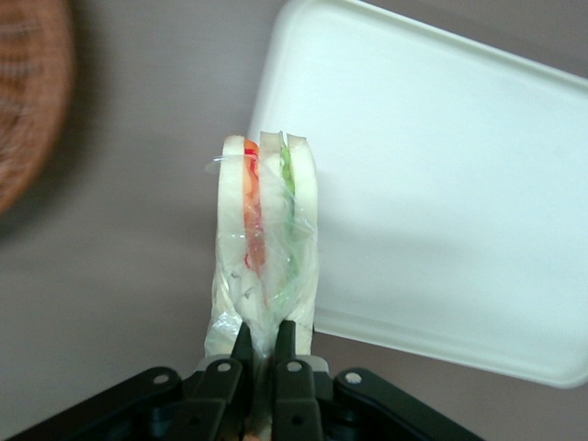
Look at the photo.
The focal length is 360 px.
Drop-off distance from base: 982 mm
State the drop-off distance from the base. The drop-off distance from the base is 982 mm.
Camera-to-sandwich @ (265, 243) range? From where the picture was taken, the sandwich @ (265, 243) is about 15.2 cm away.
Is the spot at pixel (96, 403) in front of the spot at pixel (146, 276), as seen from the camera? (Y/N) Y.
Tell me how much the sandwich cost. Can't tell from the photo.
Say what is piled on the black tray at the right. The tray is white, and it's empty.
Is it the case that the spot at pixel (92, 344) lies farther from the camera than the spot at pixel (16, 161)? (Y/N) Y.
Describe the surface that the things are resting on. A plain, smooth grey surface.
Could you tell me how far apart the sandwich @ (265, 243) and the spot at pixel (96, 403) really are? The sandwich @ (265, 243) and the spot at pixel (96, 403) are 8.0 cm apart.
